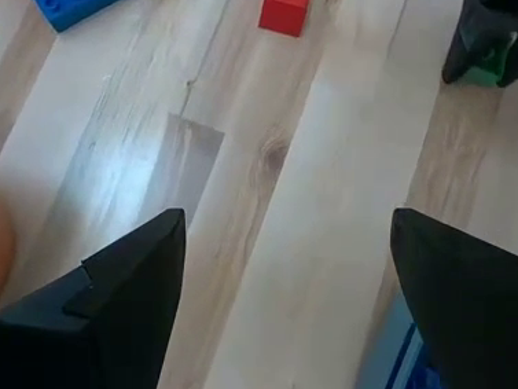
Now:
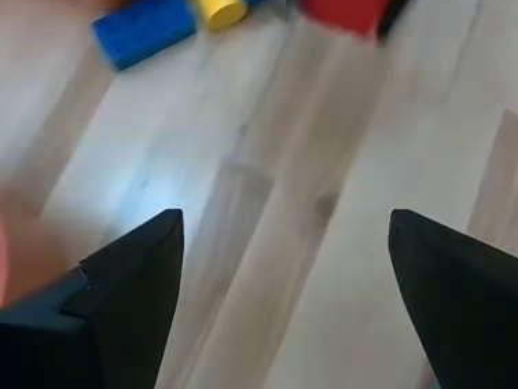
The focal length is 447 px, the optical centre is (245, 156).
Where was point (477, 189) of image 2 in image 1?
[424, 134]
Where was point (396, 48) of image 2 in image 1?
[339, 3]
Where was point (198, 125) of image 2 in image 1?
[144, 83]
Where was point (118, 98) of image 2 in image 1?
[61, 59]
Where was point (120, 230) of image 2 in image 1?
[69, 192]
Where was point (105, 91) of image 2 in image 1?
[46, 53]
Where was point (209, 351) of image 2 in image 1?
hidden
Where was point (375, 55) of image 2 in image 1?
[319, 9]
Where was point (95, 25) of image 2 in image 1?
out of view
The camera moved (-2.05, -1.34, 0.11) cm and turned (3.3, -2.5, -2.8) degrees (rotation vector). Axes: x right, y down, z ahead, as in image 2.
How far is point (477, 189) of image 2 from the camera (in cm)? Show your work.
Match in image 1: (424, 134)
Lens distortion: small
Without the rotation = (424, 134) rotated by (-3.3, 2.5, 2.8) degrees = (447, 169)
Parallax in x = 447 - 477 = -30 px
Pixels from centre = 447 - 245 = 202 px
Depth = (focal length · move right - pixels from centre · move ahead) / parallax = (447 · (-2.05) - 202 · 0.11) / (-30) = (-916.35 - 22.22) / (-30) = -938.57 / (-30) = 31.3 cm
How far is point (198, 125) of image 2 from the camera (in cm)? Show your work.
Match in image 1: (144, 83)
Lens distortion: small
Without the rotation = (144, 83) rotated by (-3.3, 2.5, 2.8) degrees = (168, 105)
Parallax in x = 168 - 198 = -30 px
Pixels from centre = 168 - 245 = -77 px
Depth = (focal length · move right - pixels from centre · move ahead) / parallax = (447 · (-2.05) - (-77) · 0.11) / (-30) = (-916.35 - (-8.47)) / (-30) = -907.88 / (-30) = 30.3 cm
